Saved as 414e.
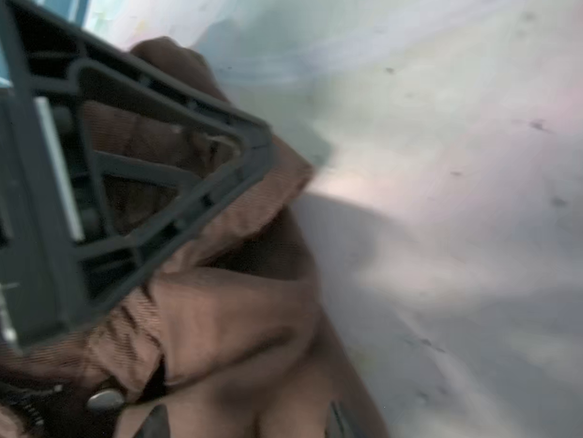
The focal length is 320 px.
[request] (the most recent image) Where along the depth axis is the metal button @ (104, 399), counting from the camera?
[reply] around 139 mm
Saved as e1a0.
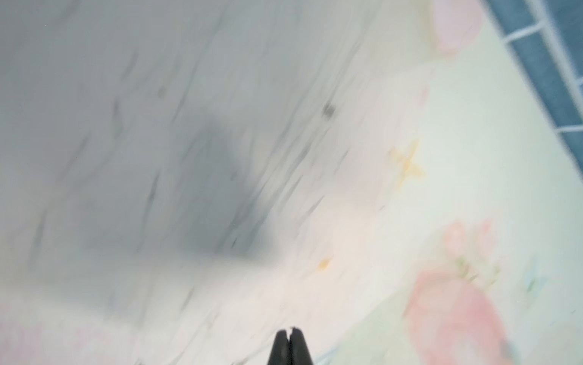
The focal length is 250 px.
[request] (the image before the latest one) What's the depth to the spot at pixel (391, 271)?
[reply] around 141 mm
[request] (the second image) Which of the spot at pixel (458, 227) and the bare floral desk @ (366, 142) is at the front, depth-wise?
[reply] the bare floral desk @ (366, 142)
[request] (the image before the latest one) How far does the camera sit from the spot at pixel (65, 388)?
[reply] around 137 mm
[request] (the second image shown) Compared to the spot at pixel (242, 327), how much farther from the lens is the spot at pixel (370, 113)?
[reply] around 24 mm
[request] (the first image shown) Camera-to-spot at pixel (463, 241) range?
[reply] around 129 mm
